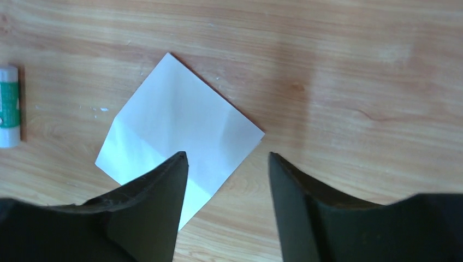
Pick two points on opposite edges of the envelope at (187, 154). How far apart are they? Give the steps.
True size ≈ 11.4 cm
Edge pixels: (126, 103), (222, 183)
Size in pixels = √((222 − 126)² + (183 − 103)²) = 125 px
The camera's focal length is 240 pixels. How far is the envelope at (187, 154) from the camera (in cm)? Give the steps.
Distance = focal length × true size / size in pixels = 240 × 11.4 / 125 = 21.9 cm
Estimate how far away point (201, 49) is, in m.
0.186
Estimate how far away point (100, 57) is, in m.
0.207
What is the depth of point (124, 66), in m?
0.204
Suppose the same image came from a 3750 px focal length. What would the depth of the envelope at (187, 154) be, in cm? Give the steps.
Distance = focal length × true size / size in pixels = 3750 × 11.4 / 125 = 342.0 cm
